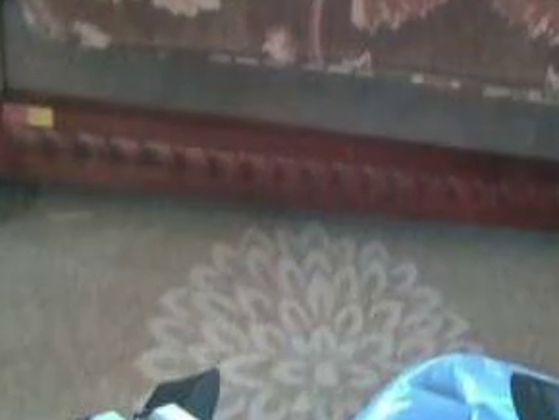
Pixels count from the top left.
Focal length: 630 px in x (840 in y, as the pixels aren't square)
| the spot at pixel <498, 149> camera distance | 837 millimeters |
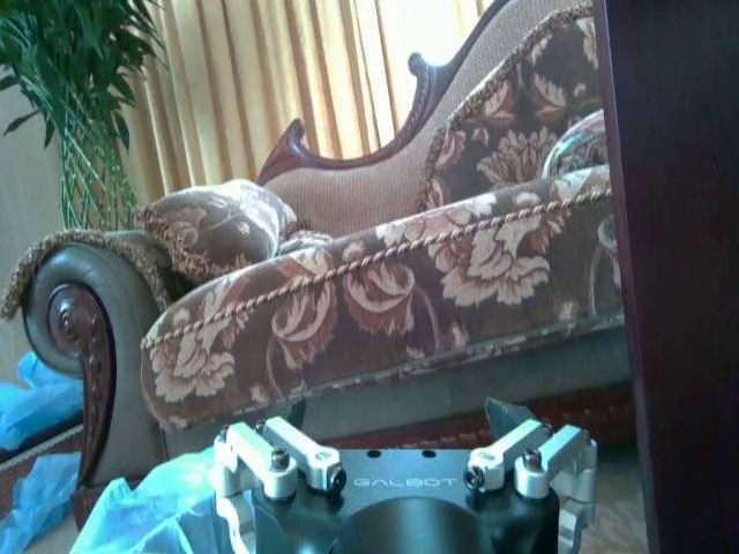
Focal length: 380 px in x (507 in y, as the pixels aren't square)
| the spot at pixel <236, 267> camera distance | 942 millimeters |
